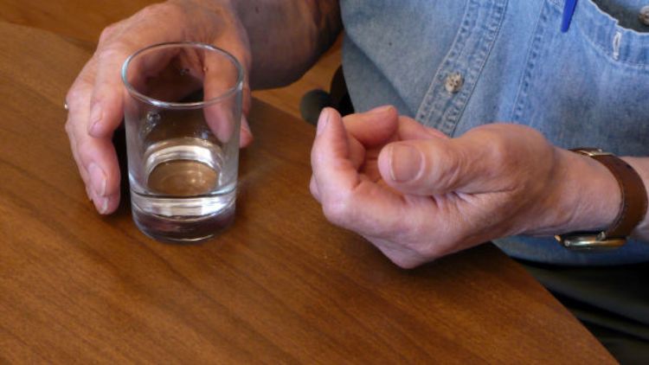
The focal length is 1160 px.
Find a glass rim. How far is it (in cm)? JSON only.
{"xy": [176, 103], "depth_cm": 62.8}
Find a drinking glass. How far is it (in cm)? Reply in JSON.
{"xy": [183, 139], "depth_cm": 63.7}
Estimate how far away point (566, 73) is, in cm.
74.6
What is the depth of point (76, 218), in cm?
63.5
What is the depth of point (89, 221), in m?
0.634
